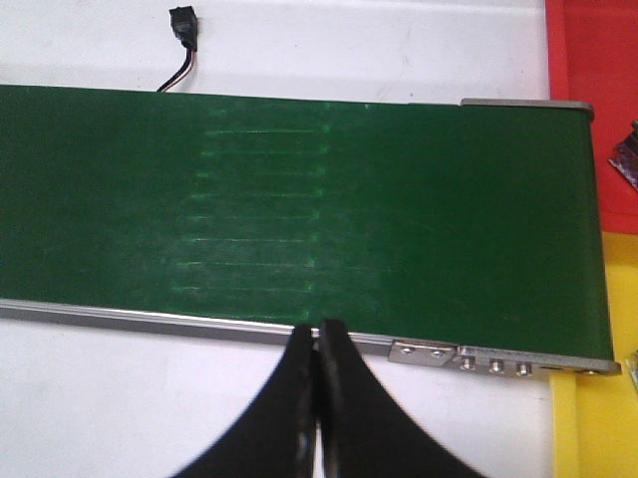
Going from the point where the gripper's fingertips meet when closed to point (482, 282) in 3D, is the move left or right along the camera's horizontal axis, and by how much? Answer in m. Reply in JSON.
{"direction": "right", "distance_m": 0.088}

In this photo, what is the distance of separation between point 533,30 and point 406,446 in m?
0.430

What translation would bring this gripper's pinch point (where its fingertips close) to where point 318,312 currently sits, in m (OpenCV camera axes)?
(-0.001, 0.015, 0.152)

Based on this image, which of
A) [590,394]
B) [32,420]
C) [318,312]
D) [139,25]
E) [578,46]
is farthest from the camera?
[139,25]

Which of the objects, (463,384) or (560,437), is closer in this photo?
(560,437)

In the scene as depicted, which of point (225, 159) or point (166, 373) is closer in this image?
point (225, 159)

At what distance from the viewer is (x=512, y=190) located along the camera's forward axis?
286 millimetres

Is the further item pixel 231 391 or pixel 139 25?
pixel 139 25

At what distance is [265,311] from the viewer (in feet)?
0.890

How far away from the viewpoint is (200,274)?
0.926 ft

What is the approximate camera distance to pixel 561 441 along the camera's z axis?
0.271m

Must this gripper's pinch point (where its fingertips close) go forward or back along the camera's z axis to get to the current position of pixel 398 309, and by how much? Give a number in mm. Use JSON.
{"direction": "forward", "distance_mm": 149}

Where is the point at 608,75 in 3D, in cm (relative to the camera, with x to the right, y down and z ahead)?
(23.1, -12.0, 39.0)

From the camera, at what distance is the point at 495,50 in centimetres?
40.8

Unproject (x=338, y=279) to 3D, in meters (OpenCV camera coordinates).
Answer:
(0.013, 0.029, 0.275)

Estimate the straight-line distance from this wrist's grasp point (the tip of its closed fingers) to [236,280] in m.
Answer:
0.170

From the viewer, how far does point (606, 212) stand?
12.46 inches

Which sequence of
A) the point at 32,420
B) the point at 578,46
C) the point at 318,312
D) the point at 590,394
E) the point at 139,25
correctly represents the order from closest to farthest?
the point at 318,312
the point at 590,394
the point at 32,420
the point at 578,46
the point at 139,25

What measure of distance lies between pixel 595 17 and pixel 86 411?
0.493 meters

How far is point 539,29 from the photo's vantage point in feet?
1.352

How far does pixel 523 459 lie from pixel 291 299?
0.559 feet

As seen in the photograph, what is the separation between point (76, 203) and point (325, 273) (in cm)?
16.2

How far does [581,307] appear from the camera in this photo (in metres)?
0.258

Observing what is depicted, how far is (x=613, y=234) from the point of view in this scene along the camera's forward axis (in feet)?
1.021

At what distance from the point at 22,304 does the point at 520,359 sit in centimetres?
27.5

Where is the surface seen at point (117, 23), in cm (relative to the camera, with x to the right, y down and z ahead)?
(-18.2, -18.7, 45.4)

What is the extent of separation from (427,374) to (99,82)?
0.360 meters
